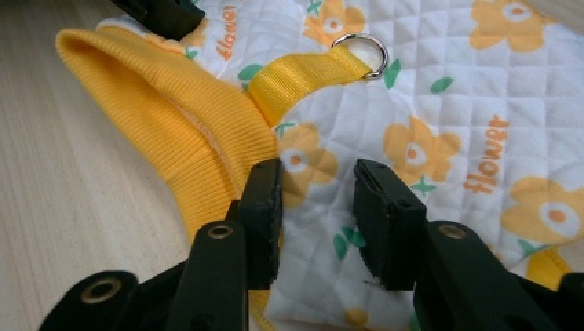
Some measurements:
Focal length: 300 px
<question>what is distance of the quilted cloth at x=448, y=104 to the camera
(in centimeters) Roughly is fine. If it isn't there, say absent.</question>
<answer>Approximately 12 cm.</answer>
